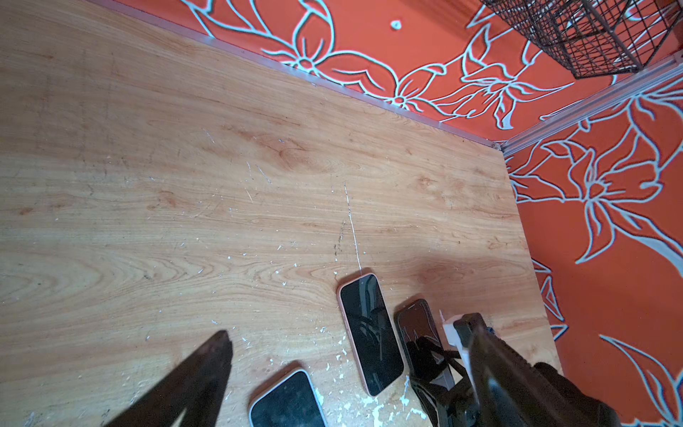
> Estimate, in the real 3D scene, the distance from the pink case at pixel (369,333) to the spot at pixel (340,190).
about 21.6 cm
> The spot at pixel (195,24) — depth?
about 37.9 cm
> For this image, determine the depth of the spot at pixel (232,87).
about 37.6 cm
